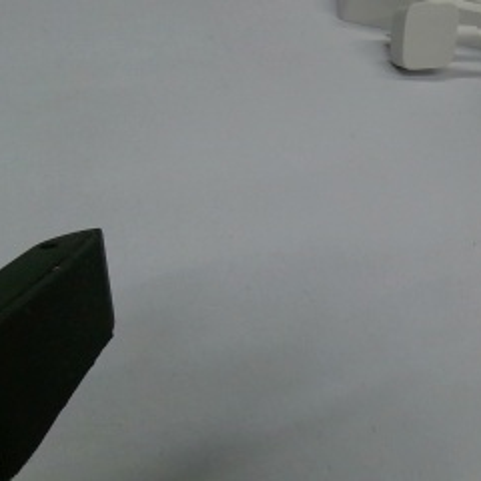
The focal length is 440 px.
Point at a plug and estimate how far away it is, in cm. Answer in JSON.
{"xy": [423, 35], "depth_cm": 25.5}
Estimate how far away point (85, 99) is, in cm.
20.6
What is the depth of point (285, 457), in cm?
13.3
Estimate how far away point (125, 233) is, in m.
0.168
